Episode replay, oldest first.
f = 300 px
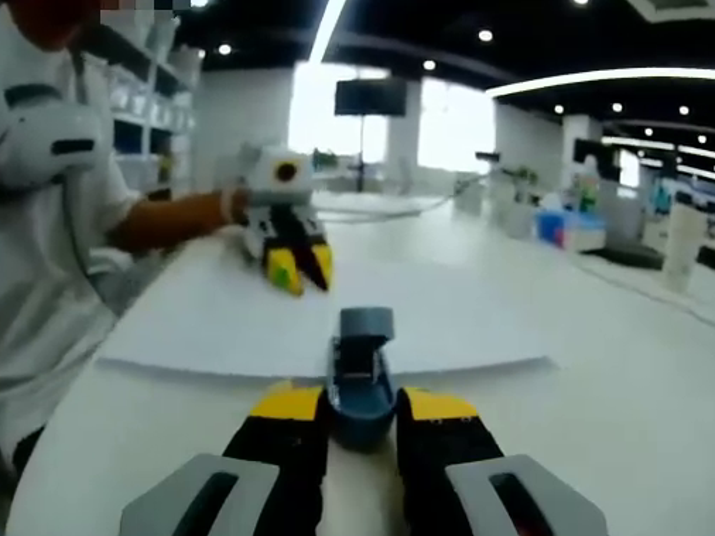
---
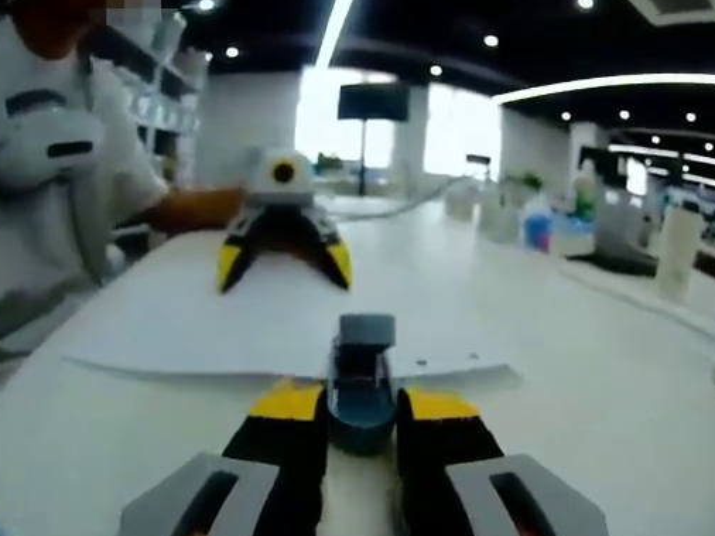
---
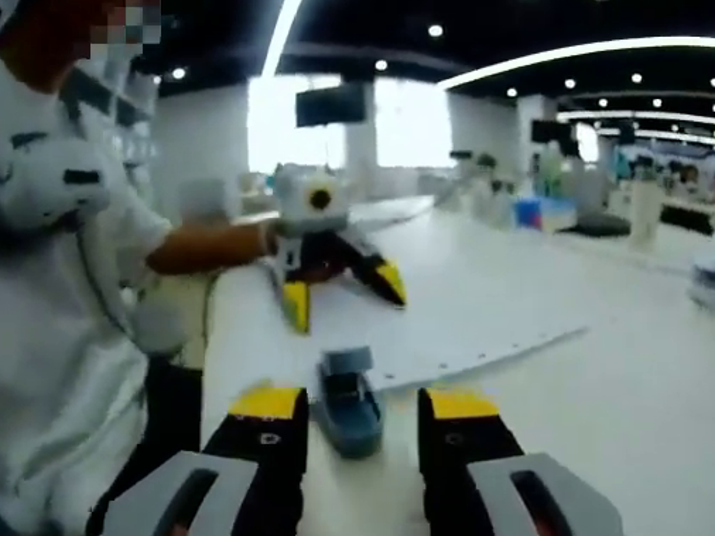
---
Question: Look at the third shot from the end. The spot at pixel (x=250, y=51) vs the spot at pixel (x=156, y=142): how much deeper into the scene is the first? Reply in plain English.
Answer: Taking the spot at pixel (x=156, y=142) as the reference, the spot at pixel (x=250, y=51) is farther away by 3.3 feet.

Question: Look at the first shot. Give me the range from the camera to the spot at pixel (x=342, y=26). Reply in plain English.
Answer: The depth of the spot at pixel (x=342, y=26) is 9.8 feet.

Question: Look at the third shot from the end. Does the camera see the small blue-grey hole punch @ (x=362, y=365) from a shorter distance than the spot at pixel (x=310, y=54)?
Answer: Yes

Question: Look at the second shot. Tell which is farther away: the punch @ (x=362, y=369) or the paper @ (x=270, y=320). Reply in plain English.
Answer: Comparing how far the punch @ (x=362, y=369) and the paper @ (x=270, y=320) are from the camera, the farther is the paper.

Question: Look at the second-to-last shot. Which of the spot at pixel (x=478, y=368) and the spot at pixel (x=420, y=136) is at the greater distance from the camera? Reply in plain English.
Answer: Of the pair the spot at pixel (x=478, y=368) and the spot at pixel (x=420, y=136), the one farther out is the spot at pixel (x=420, y=136).

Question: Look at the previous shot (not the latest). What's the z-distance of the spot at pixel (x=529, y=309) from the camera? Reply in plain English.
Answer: From the lens, the spot at pixel (x=529, y=309) is about 0.8 feet away.

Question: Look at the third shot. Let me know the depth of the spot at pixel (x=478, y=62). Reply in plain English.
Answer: The z-distance from the camera to the spot at pixel (x=478, y=62) is 12.5 feet.

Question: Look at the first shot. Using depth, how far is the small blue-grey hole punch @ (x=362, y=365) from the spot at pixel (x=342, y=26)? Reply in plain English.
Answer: Measured in 3D, the distance from the small blue-grey hole punch @ (x=362, y=365) to the spot at pixel (x=342, y=26) is 14.1 feet.

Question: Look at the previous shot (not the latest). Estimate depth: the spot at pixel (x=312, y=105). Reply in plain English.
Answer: From where the picture was taken, the spot at pixel (x=312, y=105) is about 13.4 feet away.

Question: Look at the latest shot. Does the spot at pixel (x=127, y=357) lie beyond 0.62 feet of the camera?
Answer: Yes

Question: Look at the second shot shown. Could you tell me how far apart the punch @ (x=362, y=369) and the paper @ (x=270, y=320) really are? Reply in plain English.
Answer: distance from the punch @ (x=362, y=369) to the paper @ (x=270, y=320) is roughly 0.3 feet

